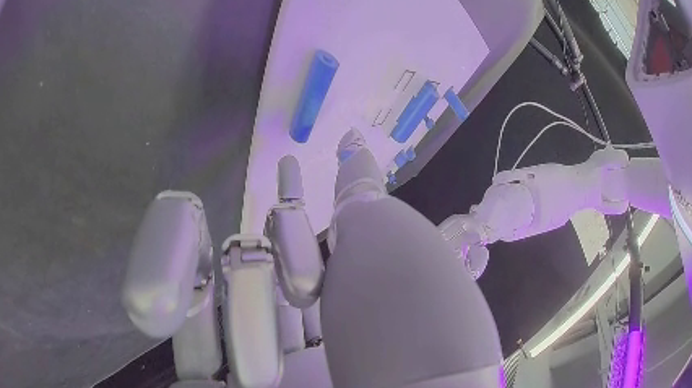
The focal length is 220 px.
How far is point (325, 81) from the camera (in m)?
0.11
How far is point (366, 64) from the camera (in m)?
0.14
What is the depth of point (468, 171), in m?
0.74
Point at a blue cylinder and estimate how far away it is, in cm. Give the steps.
Pixel: (322, 70)
Edge pixels: (293, 138), (328, 54)
Span in pixels = √((328 − 293)² + (138 − 54)²) = 91 px
Actual span ≈ 4.8 cm
Depth = focal length × actual span ÷ span in pixels = 220 × 4.8 ÷ 91 = 11.6 cm
